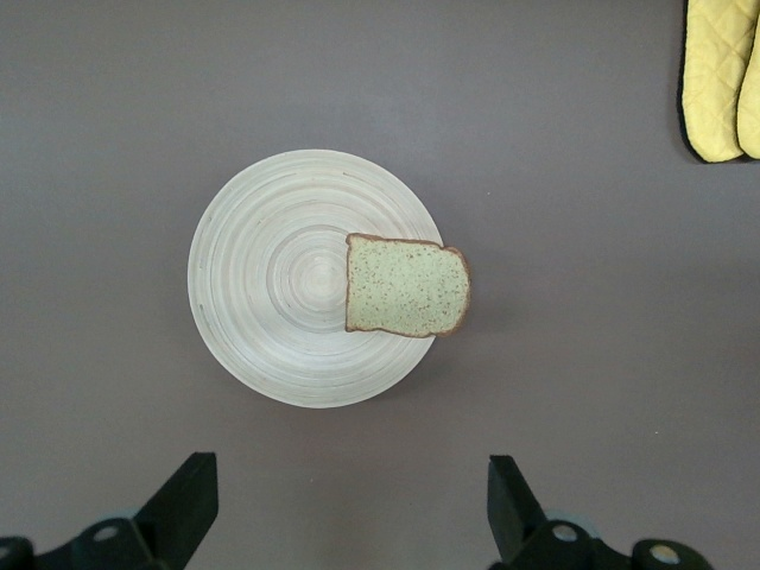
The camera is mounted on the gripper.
Q1. In the tool frame, what is the left/right and up/down move toward the plate located at (x=267, y=252)? [millimetres]
A1. Left by 128 mm / up by 73 mm.

Q2. Where do I need to move, side to side and up and down, to be pointing at the bread located at (x=407, y=284)? [millimetres]
A2. Right by 37 mm / up by 38 mm.

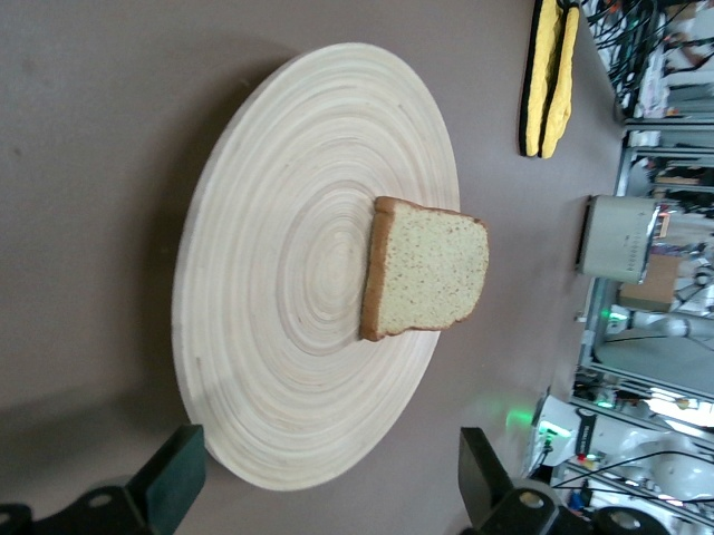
Q3. In the tool frame, what is the left/right and up/down move toward the bread located at (x=430, y=251)? [millimetres]
A3. Right by 69 mm / up by 62 mm.

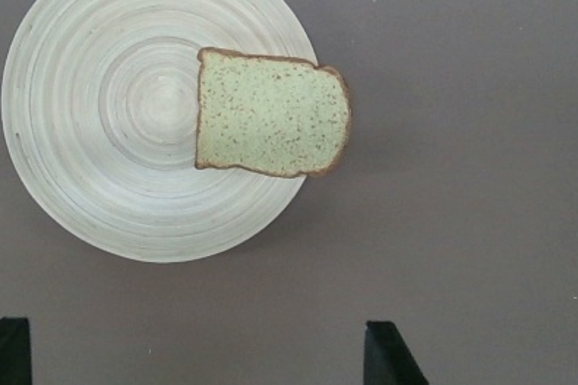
Q4. In the tool frame, what is the left/right and up/down move toward the plate located at (x=100, y=97)? [millimetres]
A4. Left by 122 mm / up by 48 mm.

